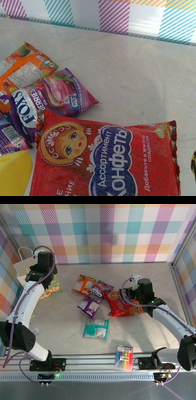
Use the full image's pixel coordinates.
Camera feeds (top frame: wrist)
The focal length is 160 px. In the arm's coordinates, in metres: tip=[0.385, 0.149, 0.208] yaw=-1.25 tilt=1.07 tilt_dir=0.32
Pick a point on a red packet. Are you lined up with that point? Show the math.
Red packet: pixel (107, 159)
Going straight down, the gripper lands at: (112, 186)
Gap right in the picture ≈ -0.007 m
Gap up in the picture ≈ 0.033 m
Picture right, in the arm's axes = (cos(yaw), sin(yaw)) = (cos(-1.25), sin(-1.25)) = (0.315, -0.949)
Picture up, in the arm's axes = (-sin(yaw), cos(yaw)) = (0.949, 0.315)
Move = gap right · picture right + gap up · picture up = -0.007 · (0.315, -0.949) + 0.033 · (0.949, 0.315) = (0.029, 0.017) m
New position = tip + move = (0.385, 0.149) + (0.029, 0.017) = (0.414, 0.166) m
Distance to move = √(0.029² + 0.017²) = 0.034 m
Lined up (within 0.02 m)? 0.034 ≥ 0.02, so no
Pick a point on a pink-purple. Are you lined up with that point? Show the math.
Pink-purple: pixel (58, 92)
Going straight down, the gripper lands at: (112, 186)
Gap right in the picture ≈ -0.105 m
Gap up in the picture ≈ 0.171 m
Picture right, in the arm's axes = (cos(yaw), sin(yaw)) = (cos(-1.25), sin(-1.25)) = (0.315, -0.949)
Picture up, in the arm's axes = (-sin(yaw), cos(yaw)) = (0.949, 0.315)
Move = gap right · picture right + gap up · picture up = -0.105 · (0.315, -0.949) + 0.171 · (0.949, 0.315) = (0.129, 0.154) m
New position = tip + move = (0.385, 0.149) + (0.129, 0.154) = (0.514, 0.303) m
Distance to move = √(0.129² + 0.154²) = 0.201 m
Lined up (within 0.02 m)? 0.201 ≥ 0.02, so no
